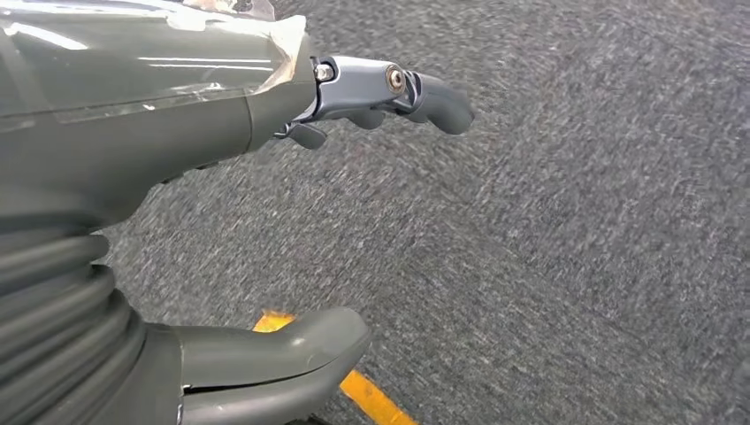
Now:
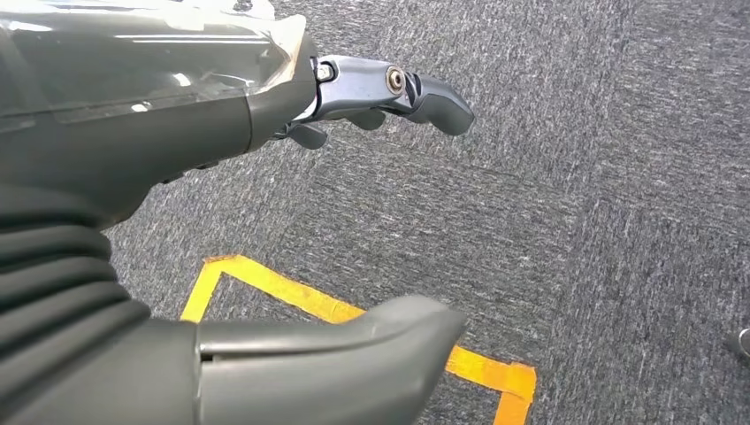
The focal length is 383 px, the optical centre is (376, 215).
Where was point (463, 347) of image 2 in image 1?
hidden
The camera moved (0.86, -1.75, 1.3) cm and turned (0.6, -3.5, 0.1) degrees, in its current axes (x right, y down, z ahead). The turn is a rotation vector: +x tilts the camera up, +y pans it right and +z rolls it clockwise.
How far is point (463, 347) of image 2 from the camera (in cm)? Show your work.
In image 1: hidden, so can't triangulate
Depth by eye ≈ 60.6 cm
